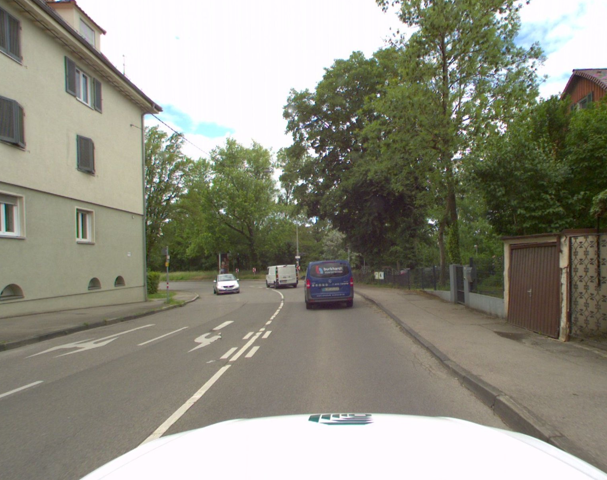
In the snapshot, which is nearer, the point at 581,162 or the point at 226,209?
the point at 581,162

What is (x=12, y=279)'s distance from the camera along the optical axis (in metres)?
13.7

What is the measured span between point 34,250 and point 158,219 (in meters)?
22.9

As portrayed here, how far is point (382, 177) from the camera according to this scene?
12.2 metres

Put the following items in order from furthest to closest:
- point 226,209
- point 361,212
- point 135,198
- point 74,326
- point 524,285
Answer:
1. point 226,209
2. point 361,212
3. point 135,198
4. point 74,326
5. point 524,285

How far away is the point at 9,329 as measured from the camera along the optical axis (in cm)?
1082

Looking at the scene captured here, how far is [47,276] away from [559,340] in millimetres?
16597

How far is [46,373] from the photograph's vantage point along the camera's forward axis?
6.64m

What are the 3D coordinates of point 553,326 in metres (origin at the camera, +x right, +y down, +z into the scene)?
(4.96, 1.68, 7.12)

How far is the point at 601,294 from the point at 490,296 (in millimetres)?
3665

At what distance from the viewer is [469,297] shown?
38.9 feet

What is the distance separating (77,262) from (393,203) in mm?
19435

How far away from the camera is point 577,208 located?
8.98 m

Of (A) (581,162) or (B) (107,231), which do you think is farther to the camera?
(B) (107,231)

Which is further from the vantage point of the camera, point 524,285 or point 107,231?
point 107,231

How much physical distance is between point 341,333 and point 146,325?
691cm

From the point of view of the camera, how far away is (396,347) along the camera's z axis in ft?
23.4

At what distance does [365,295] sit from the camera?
18220 mm

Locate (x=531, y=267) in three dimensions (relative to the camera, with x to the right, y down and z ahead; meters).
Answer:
(5.05, 0.60, 8.09)

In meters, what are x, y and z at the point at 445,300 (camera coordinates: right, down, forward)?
(5.49, 2.28, 14.19)

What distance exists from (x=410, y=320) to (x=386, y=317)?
1332mm

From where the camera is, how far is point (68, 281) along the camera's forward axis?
53.5 ft

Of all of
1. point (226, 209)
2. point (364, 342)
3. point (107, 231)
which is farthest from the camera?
point (226, 209)
